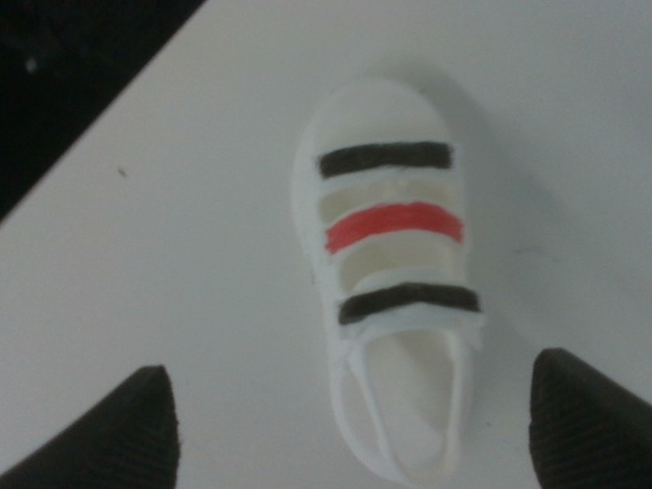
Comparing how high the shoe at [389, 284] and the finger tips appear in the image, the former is higher.
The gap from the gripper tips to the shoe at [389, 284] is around 2.7 inches.
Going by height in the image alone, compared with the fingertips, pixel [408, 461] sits lower.
